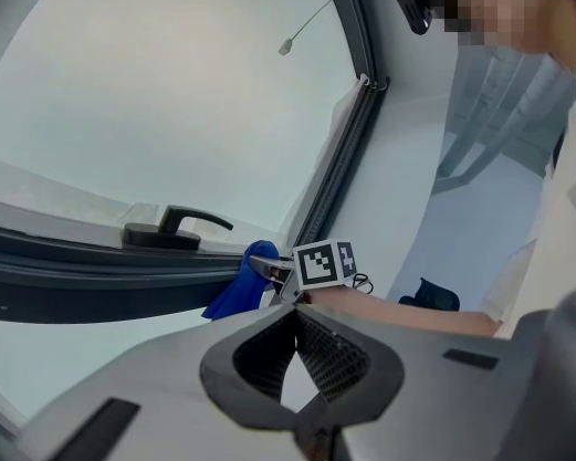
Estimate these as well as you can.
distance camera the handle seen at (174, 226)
approximately 21.7cm
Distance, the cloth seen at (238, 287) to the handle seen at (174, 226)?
approximately 15.8cm
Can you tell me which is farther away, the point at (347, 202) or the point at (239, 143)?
the point at (347, 202)
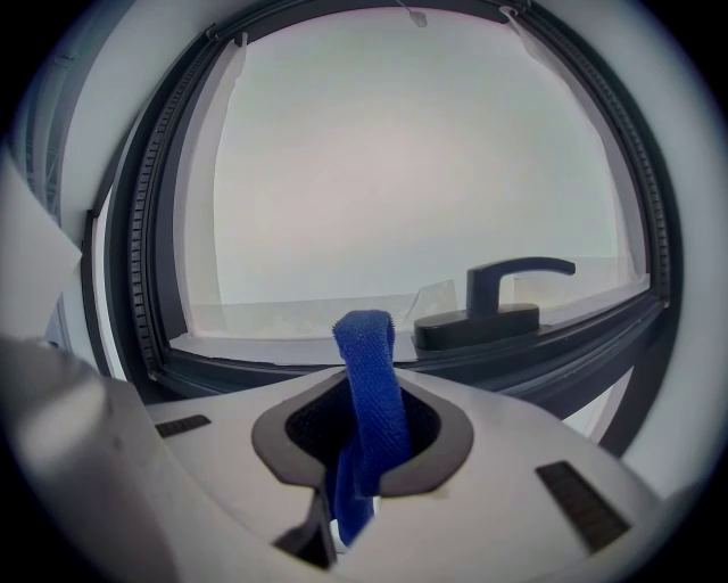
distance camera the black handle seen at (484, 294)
approximately 12.2cm
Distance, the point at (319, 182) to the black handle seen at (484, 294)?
approximately 19.0cm
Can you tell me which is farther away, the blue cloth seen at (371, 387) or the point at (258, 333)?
the point at (258, 333)
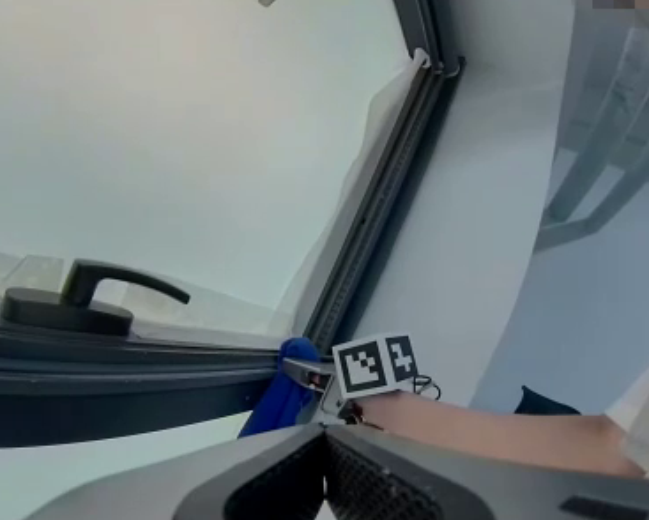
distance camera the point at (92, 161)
approximately 18.7cm
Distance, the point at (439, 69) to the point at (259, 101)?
approximately 50.6cm
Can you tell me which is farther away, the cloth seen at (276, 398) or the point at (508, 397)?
the point at (508, 397)
